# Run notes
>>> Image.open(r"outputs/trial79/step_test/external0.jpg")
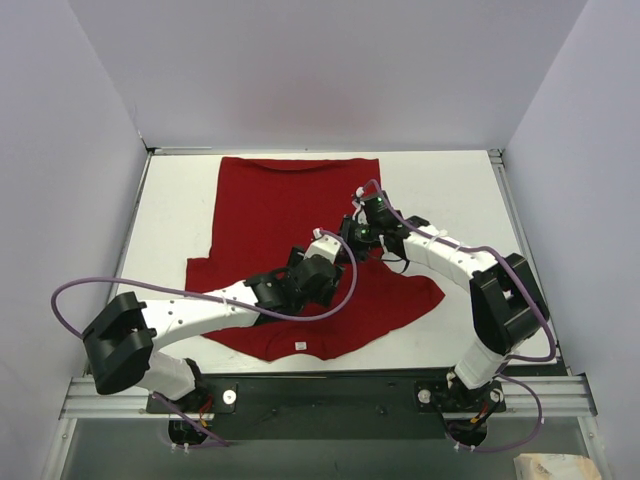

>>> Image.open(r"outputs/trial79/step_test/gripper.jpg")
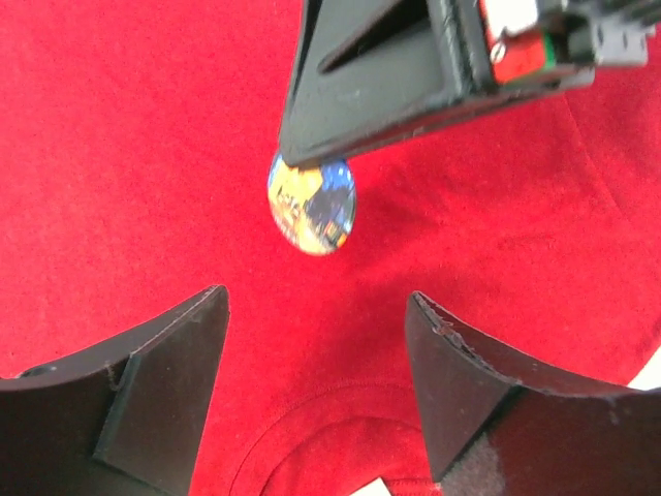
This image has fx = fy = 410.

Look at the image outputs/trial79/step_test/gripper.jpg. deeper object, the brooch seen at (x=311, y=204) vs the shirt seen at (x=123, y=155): shirt
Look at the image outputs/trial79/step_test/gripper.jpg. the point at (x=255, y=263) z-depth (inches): 10.1
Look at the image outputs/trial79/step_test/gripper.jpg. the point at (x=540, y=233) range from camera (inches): 9.4
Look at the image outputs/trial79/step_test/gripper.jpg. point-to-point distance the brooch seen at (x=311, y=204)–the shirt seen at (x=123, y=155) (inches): 7.3
